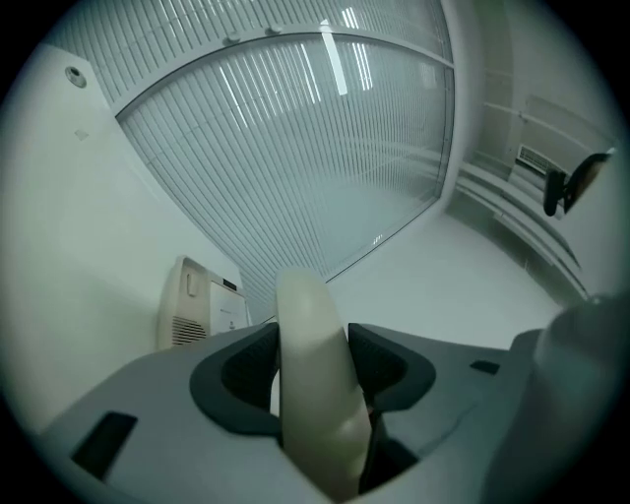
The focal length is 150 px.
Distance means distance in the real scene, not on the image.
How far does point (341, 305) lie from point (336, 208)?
1.849 ft

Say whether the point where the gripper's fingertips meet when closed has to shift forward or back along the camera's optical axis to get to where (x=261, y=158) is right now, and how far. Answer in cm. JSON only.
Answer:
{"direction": "forward", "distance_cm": 27.4}

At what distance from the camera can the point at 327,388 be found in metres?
0.069

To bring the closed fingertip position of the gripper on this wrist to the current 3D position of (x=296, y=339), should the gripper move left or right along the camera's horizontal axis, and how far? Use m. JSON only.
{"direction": "left", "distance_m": 0.022}

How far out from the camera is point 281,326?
9.6 cm

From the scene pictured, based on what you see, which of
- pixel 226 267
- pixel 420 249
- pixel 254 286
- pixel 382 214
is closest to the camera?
pixel 226 267

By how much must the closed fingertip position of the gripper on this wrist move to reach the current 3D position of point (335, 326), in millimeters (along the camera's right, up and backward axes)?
(5, -2, 9)

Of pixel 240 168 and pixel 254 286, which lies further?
pixel 254 286

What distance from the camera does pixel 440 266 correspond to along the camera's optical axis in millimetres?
918

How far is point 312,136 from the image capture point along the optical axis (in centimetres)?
40.8

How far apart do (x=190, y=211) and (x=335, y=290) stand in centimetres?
83.1

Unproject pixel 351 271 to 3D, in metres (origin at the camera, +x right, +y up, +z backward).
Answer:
(0.227, -0.141, -0.974)

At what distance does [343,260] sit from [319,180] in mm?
529

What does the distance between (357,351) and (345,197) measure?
2.062 feet

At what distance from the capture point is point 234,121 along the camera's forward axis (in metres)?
0.287

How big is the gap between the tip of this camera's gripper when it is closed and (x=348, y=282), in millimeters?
864

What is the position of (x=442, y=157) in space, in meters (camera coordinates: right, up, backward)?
(0.956, 0.718, -0.826)

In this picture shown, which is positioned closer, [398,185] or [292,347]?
[292,347]

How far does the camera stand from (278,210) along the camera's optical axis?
512mm

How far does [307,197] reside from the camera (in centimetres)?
54.1

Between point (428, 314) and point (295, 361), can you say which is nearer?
point (295, 361)

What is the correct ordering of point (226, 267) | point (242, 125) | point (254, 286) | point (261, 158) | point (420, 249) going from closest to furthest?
1. point (242, 125)
2. point (261, 158)
3. point (226, 267)
4. point (254, 286)
5. point (420, 249)

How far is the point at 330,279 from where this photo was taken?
0.939 meters

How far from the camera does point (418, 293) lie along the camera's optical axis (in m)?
0.827

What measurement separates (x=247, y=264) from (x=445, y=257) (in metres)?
1.348

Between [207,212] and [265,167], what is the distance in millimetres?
226

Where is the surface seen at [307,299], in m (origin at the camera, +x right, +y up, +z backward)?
(-0.008, -0.037, -0.108)
